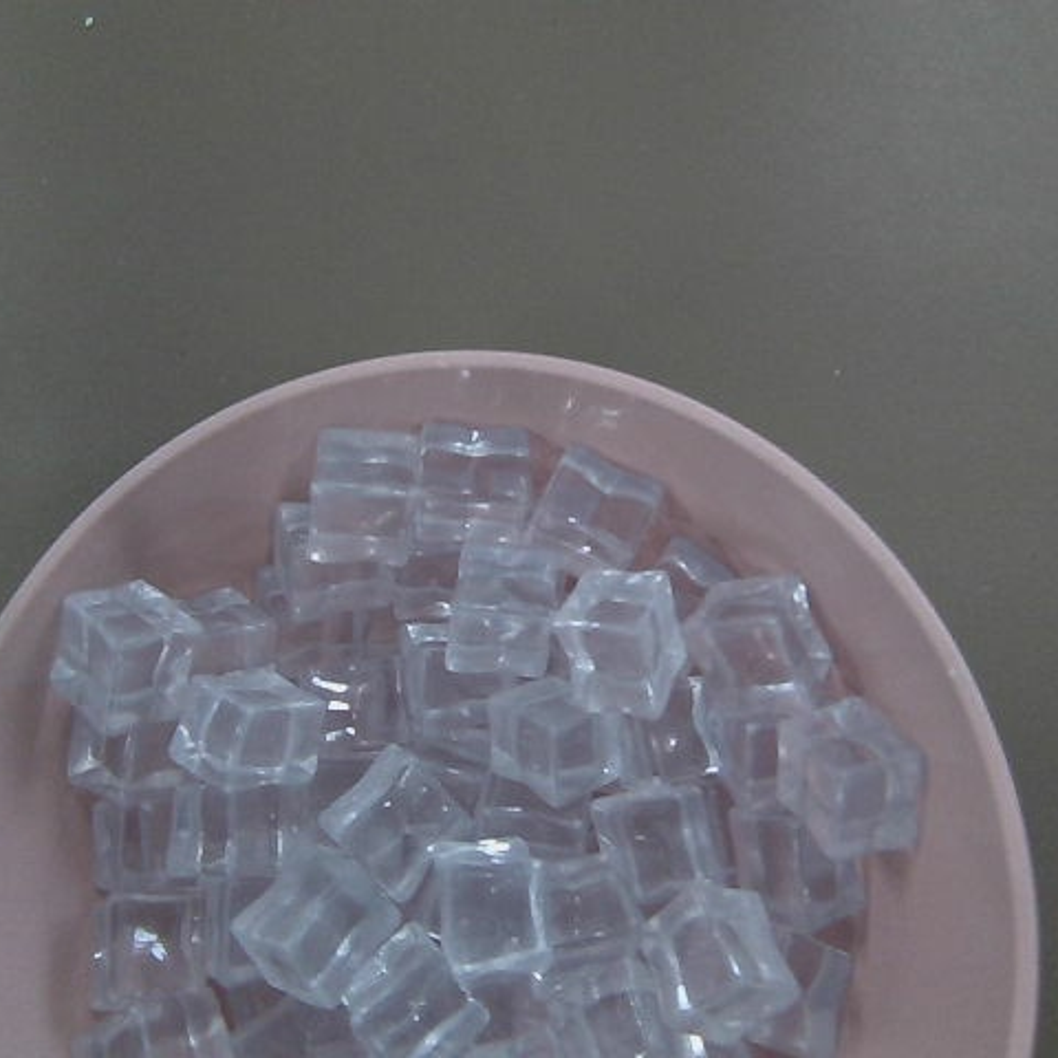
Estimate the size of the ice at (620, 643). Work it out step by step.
Physical span ≈ 3.3 cm
Endpoints: (602, 568), (637, 714)
Span in pixels = √((637 − 602)² + (714 − 568)²) = 150 px
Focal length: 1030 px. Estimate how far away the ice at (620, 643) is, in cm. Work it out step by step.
Depth = focal length × physical span ÷ span in pixels = 1030 × 3.3 ÷ 150 = 22.7 cm
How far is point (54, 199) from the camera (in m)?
0.336
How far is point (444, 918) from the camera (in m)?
0.221
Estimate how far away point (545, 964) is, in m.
0.217
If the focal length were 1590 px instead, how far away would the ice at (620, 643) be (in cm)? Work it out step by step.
Depth = focal length × physical span ÷ span in pixels = 1590 × 3.3 ÷ 150 = 35.0 cm
